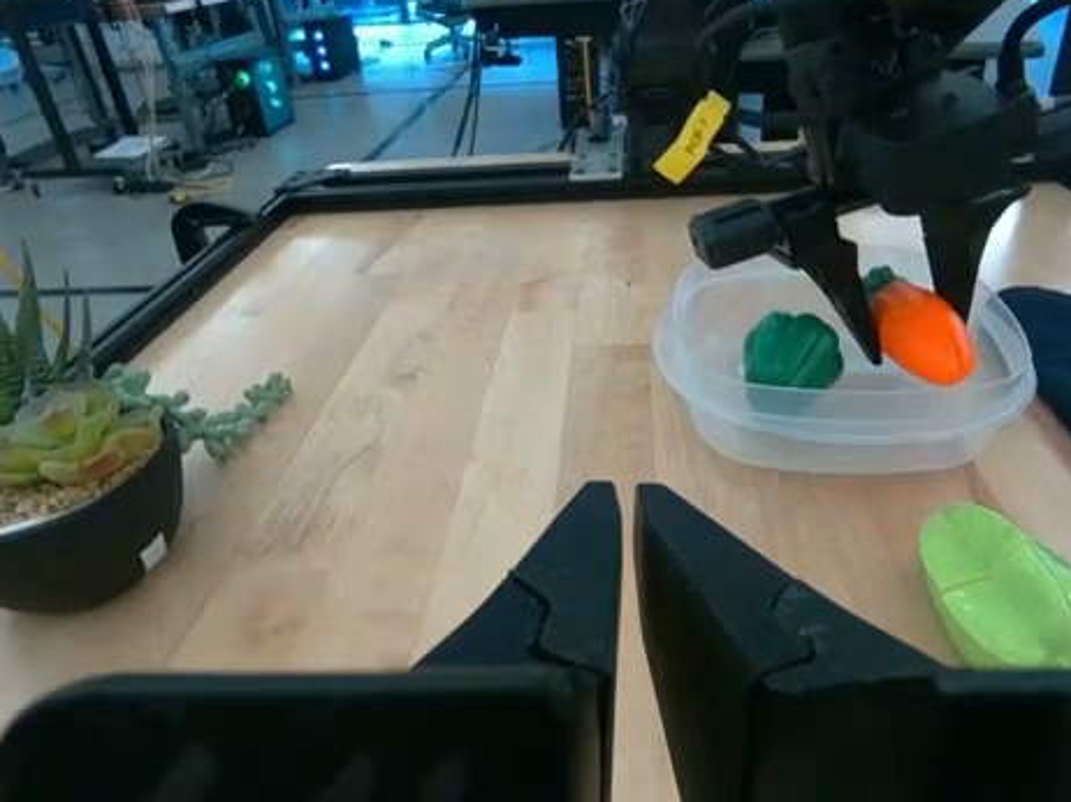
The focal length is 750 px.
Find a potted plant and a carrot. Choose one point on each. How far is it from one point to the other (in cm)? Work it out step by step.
Potted plant: at (38, 462), depth ≈ 27.9 cm
Carrot: at (919, 325), depth ≈ 35.1 cm
Offset in the image plane ≈ 36.9 cm
Depth offset = 35.1 - 27.9 = 7.2 cm
Total distance = √(offset in the image plane² + depth offset²) = √(36.9² + 7.2²) = 37.6 cm
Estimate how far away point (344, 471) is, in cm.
38.5
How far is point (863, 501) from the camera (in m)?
0.335
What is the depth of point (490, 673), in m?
0.037
